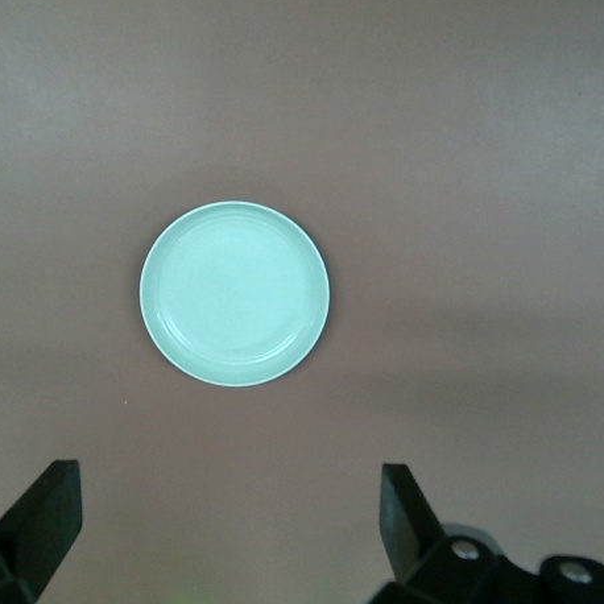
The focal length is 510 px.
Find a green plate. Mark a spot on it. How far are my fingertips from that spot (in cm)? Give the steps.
Where the fingertips would meet: pixel (236, 475), depth ~ 16.4 cm
Green plate: pixel (235, 297), depth ~ 55.6 cm
Forward = object depth - fingertip depth = 55.6 - 16.4 = 39.2 cm
Right of the fingertips ~ -2.7 cm
Down from the fingertips ~ -5.1 cm
Straight-line distance = sqrt(forward**2 + right**2 + down**2) = sqrt(39.2**2 + (-2.7)**2 + (-5.1)**2) = 39.6 cm
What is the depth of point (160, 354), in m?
0.576
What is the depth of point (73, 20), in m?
0.508
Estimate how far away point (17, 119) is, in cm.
52.7
